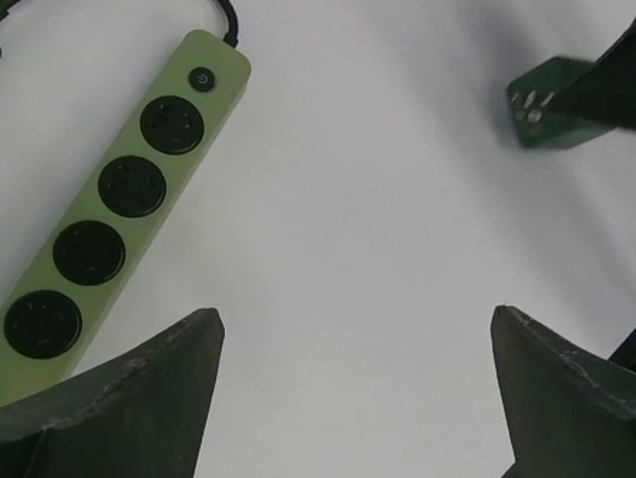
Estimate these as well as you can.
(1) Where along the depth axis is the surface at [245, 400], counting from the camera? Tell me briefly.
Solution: 35.9 cm, roughly.
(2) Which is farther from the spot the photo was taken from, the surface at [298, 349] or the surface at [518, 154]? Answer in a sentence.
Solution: I think the surface at [518, 154].
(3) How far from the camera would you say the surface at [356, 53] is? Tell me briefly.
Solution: 42.0 cm from the camera.
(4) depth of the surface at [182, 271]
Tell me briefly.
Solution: Approximately 36.1 cm.
